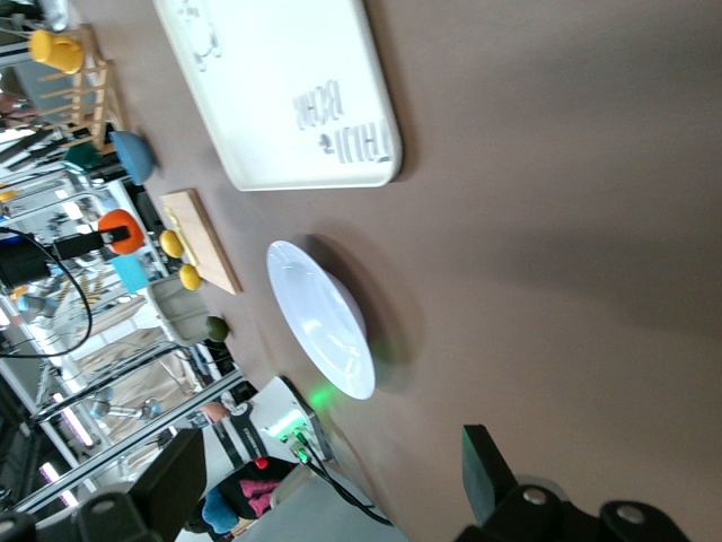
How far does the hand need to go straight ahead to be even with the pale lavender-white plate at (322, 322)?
About 43.0 centimetres

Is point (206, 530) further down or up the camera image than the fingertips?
Down

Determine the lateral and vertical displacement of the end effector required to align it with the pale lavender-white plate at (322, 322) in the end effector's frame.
Left 4.2 centimetres, down 5.8 centimetres

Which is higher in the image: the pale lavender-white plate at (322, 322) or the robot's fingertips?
The pale lavender-white plate at (322, 322)

